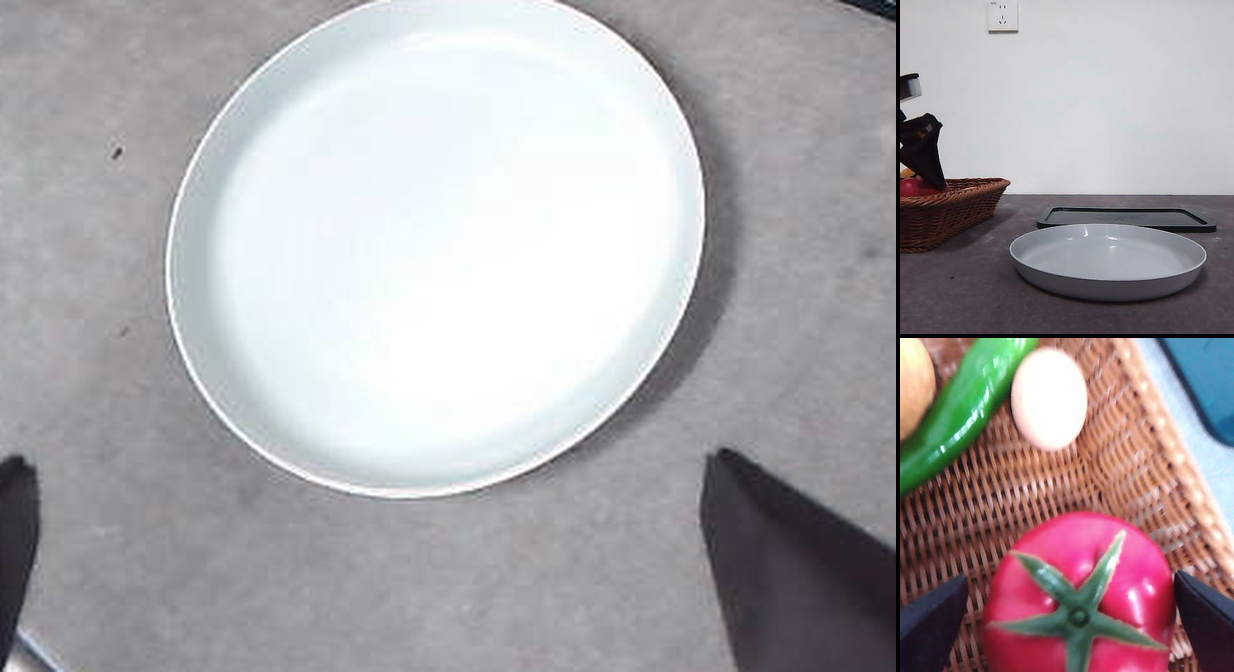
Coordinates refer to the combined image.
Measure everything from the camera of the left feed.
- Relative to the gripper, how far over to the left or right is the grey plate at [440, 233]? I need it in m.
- right 0.024 m
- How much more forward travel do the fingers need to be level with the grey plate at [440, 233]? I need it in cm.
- 26.5 cm
